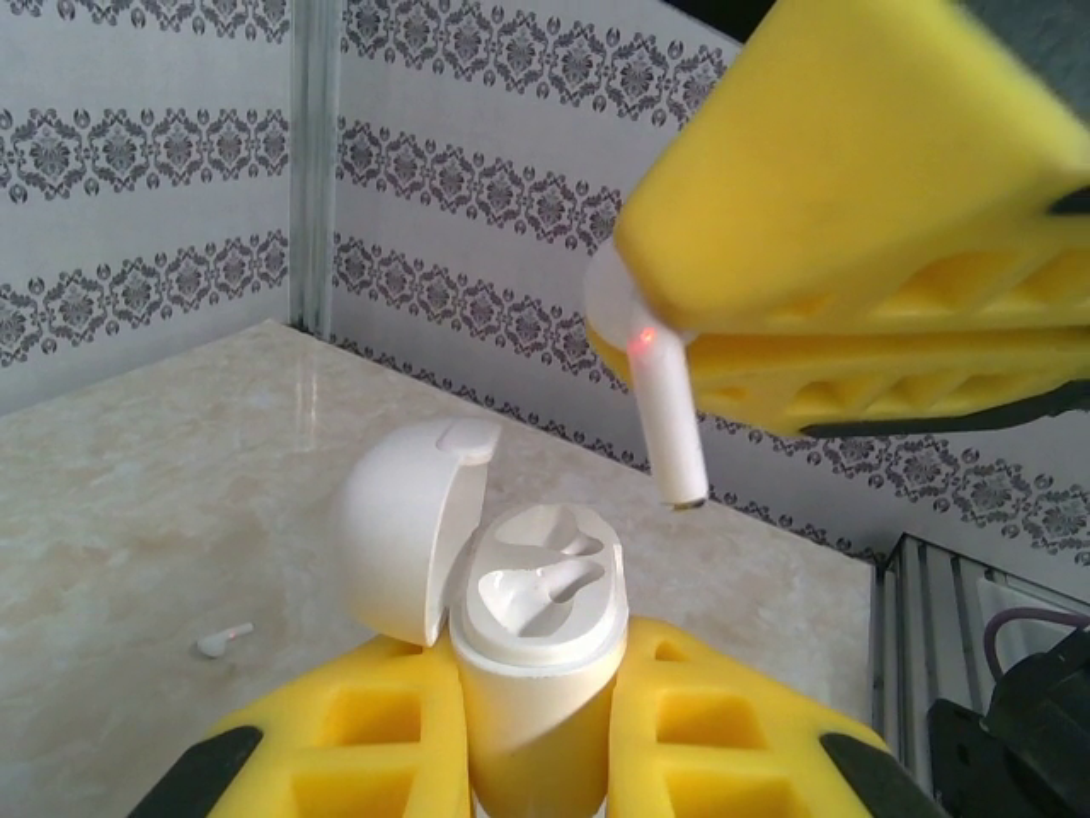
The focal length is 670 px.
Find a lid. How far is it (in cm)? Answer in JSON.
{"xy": [406, 512], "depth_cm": 7.1}
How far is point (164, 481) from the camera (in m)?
0.527
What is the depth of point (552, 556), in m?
0.083
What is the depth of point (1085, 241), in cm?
6.1
